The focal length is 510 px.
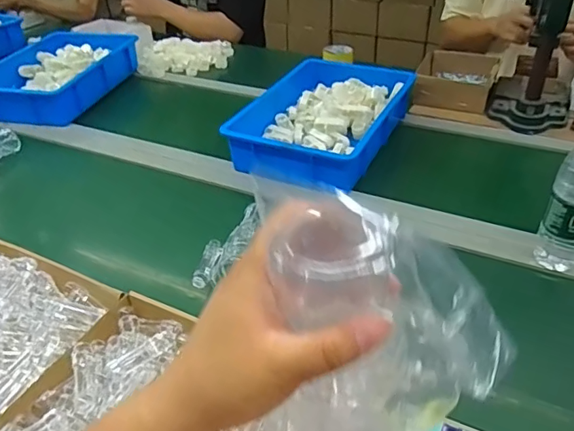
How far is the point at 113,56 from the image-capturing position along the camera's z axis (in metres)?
1.355

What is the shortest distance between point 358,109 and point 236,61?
0.616m

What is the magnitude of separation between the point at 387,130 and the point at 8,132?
0.802 m

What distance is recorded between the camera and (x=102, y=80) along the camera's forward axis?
1264mm

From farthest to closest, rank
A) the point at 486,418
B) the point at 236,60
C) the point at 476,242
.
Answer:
1. the point at 236,60
2. the point at 476,242
3. the point at 486,418

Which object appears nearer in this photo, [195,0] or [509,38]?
[509,38]

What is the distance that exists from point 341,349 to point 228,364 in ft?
0.174

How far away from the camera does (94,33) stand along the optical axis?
60.16 inches

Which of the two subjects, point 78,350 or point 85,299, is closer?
point 78,350

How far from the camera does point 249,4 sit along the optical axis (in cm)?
181.4

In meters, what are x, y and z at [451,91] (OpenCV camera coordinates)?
(0.393, -0.296, 1.217)

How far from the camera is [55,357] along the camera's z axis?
0.603 m

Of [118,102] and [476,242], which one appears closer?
[476,242]

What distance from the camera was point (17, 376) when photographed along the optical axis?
56.8cm

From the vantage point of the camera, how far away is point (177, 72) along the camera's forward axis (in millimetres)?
1457

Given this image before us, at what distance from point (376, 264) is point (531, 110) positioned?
1006mm

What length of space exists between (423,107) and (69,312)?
0.908 meters

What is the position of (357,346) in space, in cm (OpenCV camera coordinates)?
(3.0, 5.6, 21.7)

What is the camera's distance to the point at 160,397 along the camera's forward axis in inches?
9.67

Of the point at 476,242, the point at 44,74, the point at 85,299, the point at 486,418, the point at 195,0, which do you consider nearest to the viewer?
the point at 486,418

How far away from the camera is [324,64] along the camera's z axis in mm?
1232

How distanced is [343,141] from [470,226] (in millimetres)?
308

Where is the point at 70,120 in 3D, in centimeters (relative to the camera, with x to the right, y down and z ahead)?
(-52.9, -23.1, 125.8)
